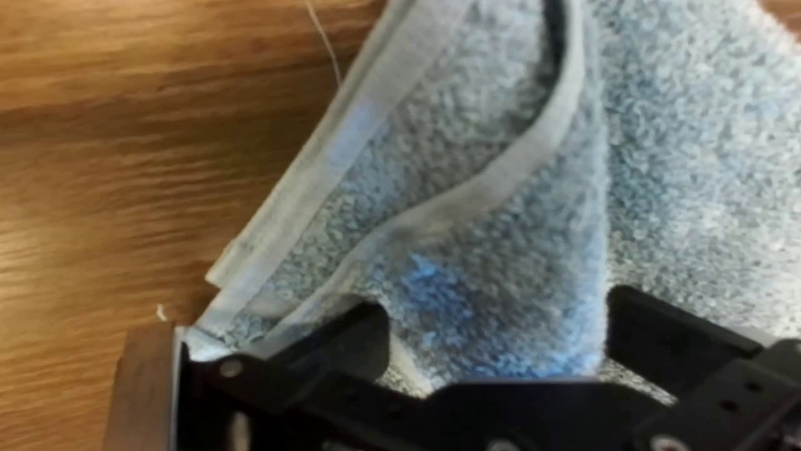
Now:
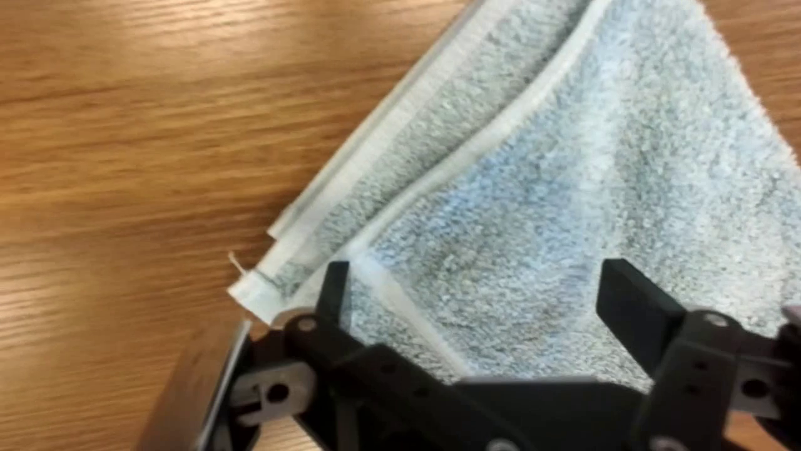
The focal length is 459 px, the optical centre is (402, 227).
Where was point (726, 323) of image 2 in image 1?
on the gripper
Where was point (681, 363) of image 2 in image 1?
on the gripper
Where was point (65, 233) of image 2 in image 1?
out of view
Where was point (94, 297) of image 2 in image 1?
out of view
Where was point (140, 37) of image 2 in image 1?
out of view
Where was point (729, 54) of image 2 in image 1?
out of view
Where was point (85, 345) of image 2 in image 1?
out of view
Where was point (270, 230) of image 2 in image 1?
moved
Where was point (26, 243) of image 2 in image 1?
out of view
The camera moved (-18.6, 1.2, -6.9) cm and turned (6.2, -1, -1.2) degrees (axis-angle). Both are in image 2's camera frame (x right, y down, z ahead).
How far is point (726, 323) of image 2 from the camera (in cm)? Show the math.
Same point in image 1: it moves with the camera, so can't triangulate
Depth ≈ 11.1 cm
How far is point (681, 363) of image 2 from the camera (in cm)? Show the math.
Same point in image 1: it moves with the camera, so can't triangulate
Depth ≈ 9.0 cm
